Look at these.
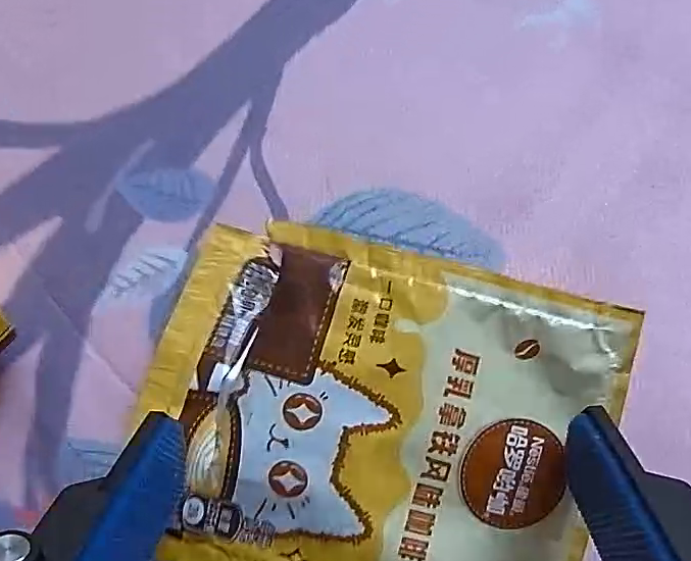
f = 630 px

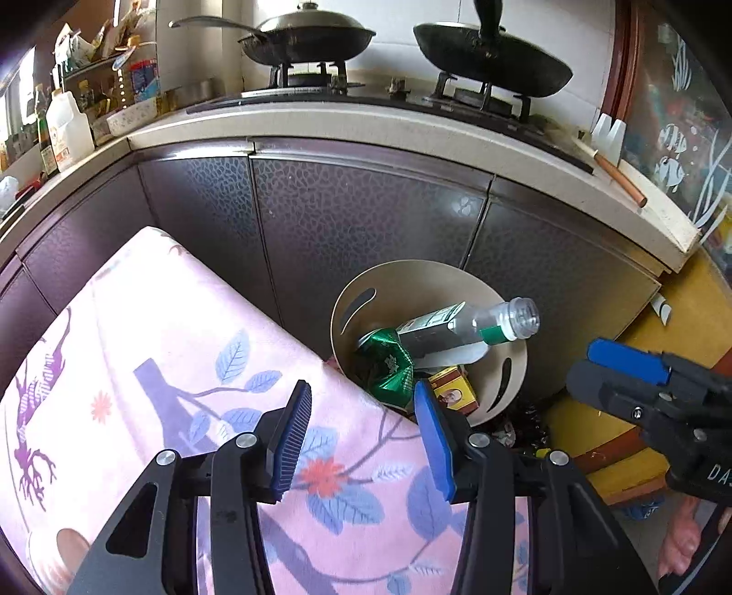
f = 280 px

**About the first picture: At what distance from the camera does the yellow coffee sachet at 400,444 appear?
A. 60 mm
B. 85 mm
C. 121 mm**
C.

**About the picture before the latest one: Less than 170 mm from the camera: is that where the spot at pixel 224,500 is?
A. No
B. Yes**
B.

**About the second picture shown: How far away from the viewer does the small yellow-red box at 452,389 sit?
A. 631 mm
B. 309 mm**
B.

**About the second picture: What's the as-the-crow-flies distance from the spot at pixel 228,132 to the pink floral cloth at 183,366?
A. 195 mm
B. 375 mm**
B.

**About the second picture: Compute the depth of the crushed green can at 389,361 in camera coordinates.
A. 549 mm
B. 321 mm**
B.

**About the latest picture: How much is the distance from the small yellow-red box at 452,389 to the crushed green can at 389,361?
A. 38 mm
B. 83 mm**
B.

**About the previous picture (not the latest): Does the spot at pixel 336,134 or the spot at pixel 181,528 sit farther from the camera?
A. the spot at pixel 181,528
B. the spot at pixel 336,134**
B.

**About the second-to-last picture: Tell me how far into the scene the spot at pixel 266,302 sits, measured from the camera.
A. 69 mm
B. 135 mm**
B.

